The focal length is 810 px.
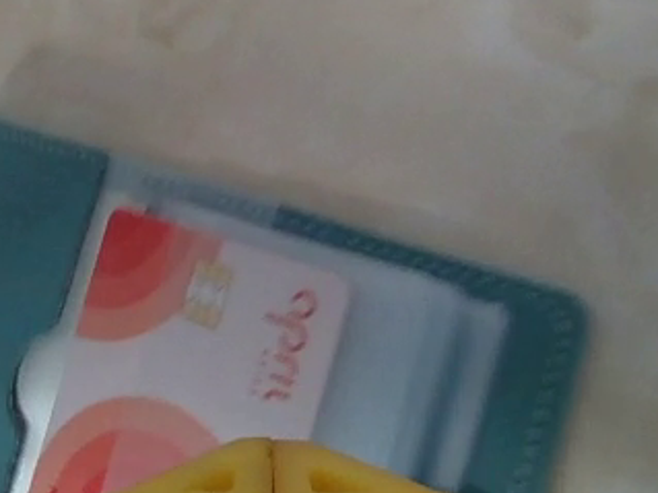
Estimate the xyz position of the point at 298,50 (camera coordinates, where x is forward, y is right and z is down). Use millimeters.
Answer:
(161, -6, -40)

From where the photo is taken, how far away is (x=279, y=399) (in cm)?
14.0

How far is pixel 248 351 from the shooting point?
0.469 feet

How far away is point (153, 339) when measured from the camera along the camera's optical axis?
152 mm

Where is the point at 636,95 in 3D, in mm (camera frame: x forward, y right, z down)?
(135, 50, -25)

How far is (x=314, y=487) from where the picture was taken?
0.08 metres

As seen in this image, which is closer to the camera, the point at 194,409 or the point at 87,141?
the point at 194,409

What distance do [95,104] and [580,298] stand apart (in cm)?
11.3

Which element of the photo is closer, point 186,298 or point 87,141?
point 186,298

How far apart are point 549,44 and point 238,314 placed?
7.2cm

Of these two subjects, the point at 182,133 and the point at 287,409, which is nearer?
the point at 287,409

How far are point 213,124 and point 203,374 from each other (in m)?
0.05

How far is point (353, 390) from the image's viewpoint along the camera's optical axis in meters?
0.13

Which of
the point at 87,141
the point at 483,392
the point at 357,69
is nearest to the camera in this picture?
the point at 483,392

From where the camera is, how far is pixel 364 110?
15.5 centimetres

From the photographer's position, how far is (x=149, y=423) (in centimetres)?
15.0

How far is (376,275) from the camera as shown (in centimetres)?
13.6

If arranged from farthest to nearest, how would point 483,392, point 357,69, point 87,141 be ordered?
1. point 87,141
2. point 357,69
3. point 483,392

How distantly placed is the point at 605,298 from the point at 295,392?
5.2 centimetres

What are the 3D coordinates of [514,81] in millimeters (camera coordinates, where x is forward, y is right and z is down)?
(143, 32, -29)

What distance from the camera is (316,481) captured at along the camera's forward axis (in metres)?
0.08

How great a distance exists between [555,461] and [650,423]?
1.6 cm

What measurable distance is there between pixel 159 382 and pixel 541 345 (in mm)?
68
